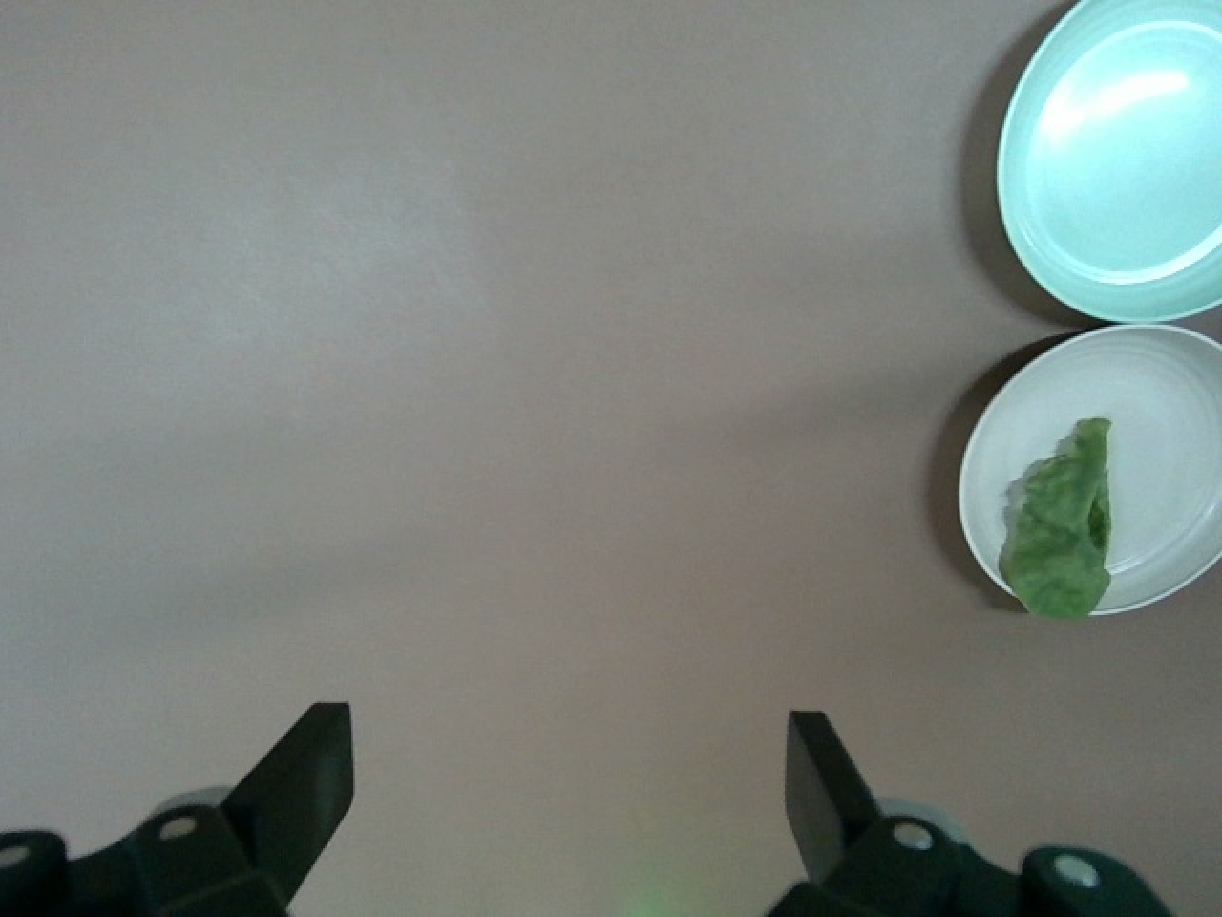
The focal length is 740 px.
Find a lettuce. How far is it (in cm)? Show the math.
Position in the image: (1062, 526)
Opposite edges: (1054, 451), (1054, 616)
Size in the image = 616 - 451 = 165 px
Real size ~ 11.1 cm
Distance = focal length * real size / size in the image = 740 * 11.1 / 165 = 49.8 cm
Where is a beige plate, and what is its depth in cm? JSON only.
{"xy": [1169, 411], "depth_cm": 48.2}
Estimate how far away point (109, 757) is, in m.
0.573
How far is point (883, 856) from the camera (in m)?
0.102
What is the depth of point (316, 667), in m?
0.550
